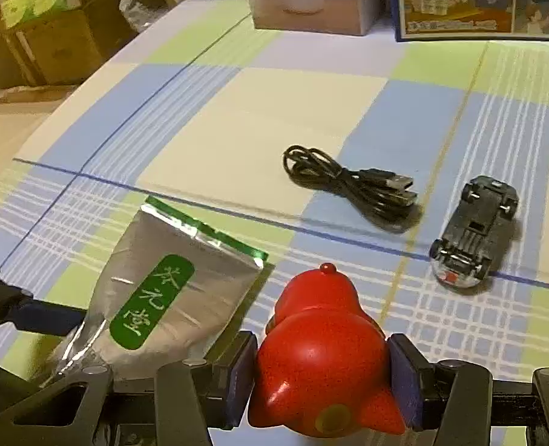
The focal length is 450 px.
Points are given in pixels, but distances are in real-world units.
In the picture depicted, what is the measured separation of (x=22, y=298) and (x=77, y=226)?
0.391ft

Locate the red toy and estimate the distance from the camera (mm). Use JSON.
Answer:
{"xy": [323, 361], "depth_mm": 118}

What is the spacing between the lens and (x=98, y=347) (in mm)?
201

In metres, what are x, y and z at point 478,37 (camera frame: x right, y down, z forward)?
(0.192, -0.181, 0.381)

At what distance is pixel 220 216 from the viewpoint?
0.299 m

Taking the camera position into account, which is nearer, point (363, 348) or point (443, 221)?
point (363, 348)

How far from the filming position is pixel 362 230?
265mm

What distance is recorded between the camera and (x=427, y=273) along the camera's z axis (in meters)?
0.235

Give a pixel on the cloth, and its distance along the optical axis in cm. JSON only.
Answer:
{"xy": [214, 119], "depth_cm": 37.8}

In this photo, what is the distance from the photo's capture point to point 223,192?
314 mm

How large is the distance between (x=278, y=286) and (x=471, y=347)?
10.9 centimetres

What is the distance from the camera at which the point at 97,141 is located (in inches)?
15.78

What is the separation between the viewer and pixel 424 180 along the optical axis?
0.280 metres

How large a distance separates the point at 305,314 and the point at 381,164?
191 mm

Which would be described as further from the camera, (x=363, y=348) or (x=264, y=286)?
(x=264, y=286)

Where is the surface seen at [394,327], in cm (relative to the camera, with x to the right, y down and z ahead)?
(6.0, 5.2, 21.9)

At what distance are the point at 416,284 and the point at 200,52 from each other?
362 millimetres

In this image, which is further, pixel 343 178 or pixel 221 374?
pixel 343 178

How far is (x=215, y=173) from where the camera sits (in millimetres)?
329
